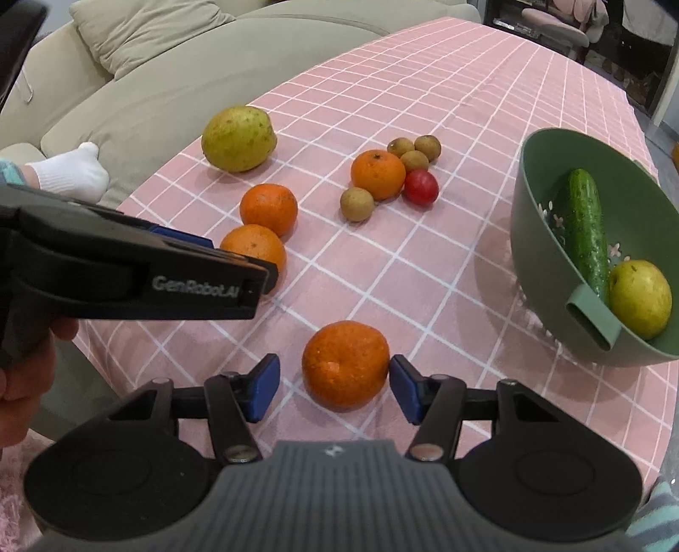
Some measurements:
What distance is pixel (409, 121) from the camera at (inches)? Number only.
13
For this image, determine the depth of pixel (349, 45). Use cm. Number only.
52
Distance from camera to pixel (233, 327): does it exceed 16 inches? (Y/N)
N
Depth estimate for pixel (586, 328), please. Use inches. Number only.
4
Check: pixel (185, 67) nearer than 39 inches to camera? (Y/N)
Y
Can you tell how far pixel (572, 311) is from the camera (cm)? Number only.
12
